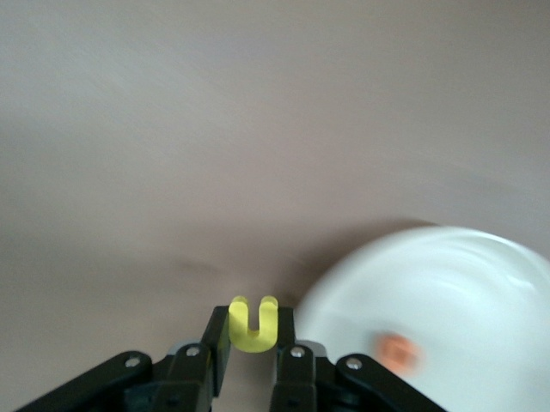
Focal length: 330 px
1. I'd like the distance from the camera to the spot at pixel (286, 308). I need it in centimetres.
15.5
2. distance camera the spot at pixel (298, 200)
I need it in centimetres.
21.2
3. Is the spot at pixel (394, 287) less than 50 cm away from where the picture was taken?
Yes.
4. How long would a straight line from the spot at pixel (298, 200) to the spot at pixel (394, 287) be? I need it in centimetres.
8.5
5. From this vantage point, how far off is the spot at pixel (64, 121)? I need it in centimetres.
19.6
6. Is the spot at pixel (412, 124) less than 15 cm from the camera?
No.
